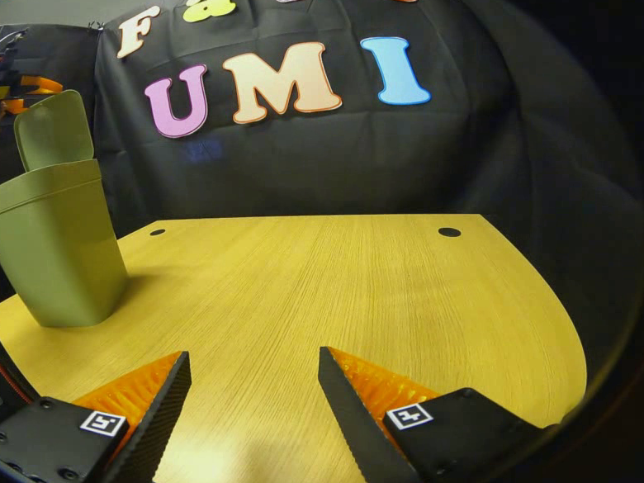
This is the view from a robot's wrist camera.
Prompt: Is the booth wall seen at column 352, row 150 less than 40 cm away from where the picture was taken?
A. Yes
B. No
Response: B. No

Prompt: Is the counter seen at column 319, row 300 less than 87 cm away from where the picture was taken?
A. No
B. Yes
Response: B. Yes

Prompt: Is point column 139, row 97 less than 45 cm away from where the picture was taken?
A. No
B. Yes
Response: A. No

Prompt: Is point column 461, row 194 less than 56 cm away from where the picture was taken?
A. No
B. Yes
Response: A. No

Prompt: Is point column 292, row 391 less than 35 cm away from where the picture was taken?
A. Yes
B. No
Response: A. Yes

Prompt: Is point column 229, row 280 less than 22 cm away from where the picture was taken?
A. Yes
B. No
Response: B. No

